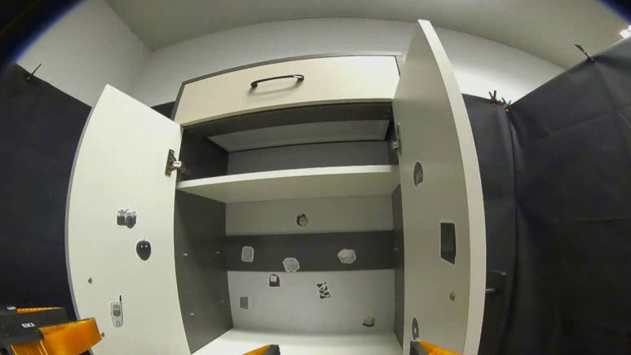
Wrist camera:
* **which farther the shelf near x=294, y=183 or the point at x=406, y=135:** shelf near x=294, y=183
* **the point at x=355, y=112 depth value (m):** 0.551
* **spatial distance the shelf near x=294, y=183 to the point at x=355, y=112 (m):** 0.218
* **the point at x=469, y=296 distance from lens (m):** 0.156
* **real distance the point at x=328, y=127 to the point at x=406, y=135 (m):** 0.281
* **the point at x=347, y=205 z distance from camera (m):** 0.745
